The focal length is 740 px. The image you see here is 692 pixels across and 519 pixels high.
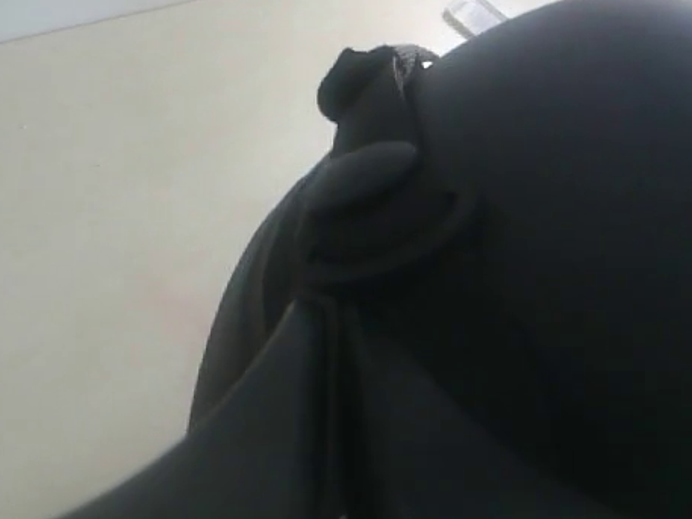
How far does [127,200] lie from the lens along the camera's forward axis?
1.895 feet

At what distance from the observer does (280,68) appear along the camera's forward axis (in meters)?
0.856

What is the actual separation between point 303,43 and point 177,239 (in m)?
0.449

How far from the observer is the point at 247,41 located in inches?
33.62

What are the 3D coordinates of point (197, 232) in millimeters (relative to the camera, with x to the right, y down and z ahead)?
(-119, -22, 597)

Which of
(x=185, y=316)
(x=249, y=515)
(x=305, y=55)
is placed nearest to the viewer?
(x=249, y=515)

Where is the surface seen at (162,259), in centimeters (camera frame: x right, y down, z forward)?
(-13.7, 0.0, 55.8)

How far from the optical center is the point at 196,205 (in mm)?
618

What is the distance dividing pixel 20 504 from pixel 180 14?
22.63 inches

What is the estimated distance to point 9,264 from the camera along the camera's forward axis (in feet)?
1.588

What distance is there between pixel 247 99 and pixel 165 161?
0.167 m

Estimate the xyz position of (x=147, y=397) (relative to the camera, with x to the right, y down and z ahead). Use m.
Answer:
(-0.124, 0.085, 0.476)

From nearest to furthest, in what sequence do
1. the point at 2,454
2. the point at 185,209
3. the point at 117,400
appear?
1. the point at 2,454
2. the point at 117,400
3. the point at 185,209

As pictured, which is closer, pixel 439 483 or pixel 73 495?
pixel 439 483

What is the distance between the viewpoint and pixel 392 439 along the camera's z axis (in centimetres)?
7.7

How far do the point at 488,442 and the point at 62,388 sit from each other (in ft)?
1.370

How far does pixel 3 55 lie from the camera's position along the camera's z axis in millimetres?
610

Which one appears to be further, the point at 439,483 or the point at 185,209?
the point at 185,209

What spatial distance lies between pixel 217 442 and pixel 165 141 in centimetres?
60.7

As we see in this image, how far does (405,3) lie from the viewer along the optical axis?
124.3cm

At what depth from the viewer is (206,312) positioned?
1.794 feet

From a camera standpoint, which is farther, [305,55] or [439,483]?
[305,55]

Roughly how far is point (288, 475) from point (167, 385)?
1.442 ft
